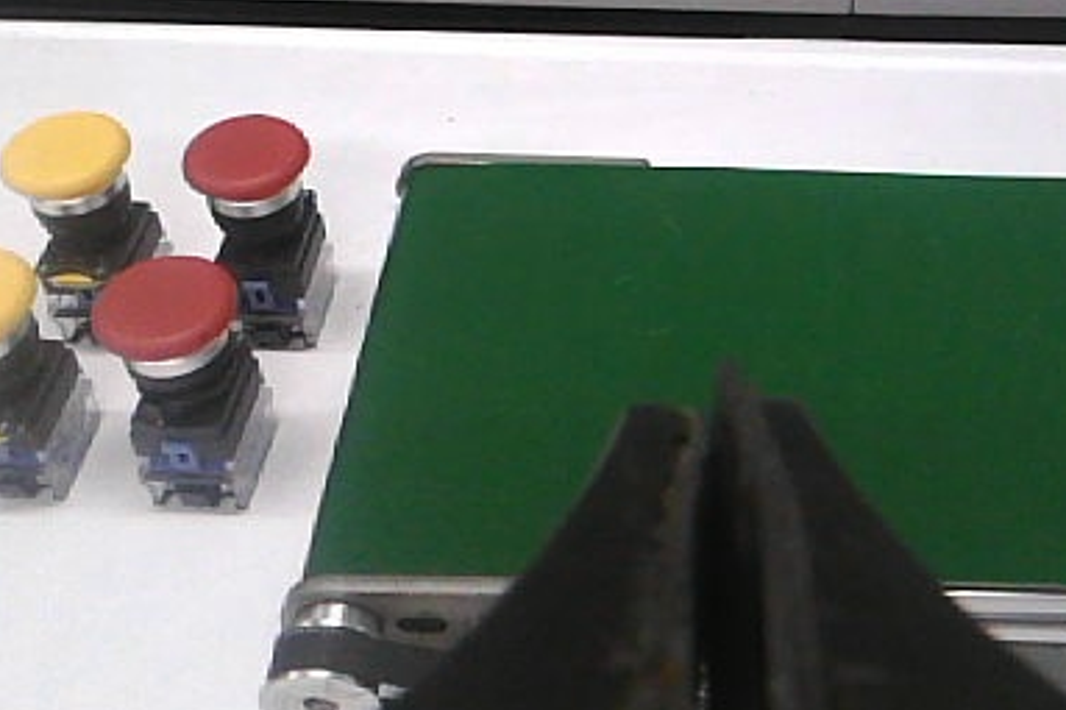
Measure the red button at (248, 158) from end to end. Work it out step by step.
Real size: about 3.8 cm
Edges: (185, 158), (307, 158)
Size in pixels = 307 - 185 = 122 px
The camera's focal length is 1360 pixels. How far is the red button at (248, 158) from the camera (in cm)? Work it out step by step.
Distance = focal length * real size / size in pixels = 1360 * 3.8 / 122 = 42.4 cm
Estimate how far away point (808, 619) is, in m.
0.082
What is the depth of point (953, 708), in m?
0.072
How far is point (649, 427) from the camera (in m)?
0.116
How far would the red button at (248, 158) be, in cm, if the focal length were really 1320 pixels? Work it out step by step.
Distance = focal length * real size / size in pixels = 1320 * 3.8 / 122 = 41.1 cm
